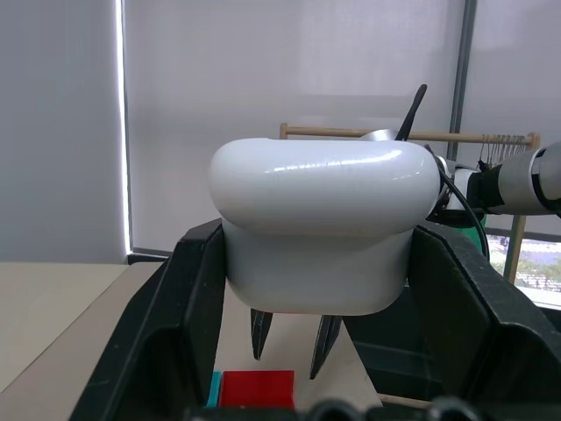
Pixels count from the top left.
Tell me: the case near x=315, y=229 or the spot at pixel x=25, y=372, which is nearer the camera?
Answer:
The case near x=315, y=229.
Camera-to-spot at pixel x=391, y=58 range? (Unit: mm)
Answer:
1027 mm.
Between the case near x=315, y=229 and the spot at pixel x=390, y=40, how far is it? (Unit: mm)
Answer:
1115 mm.
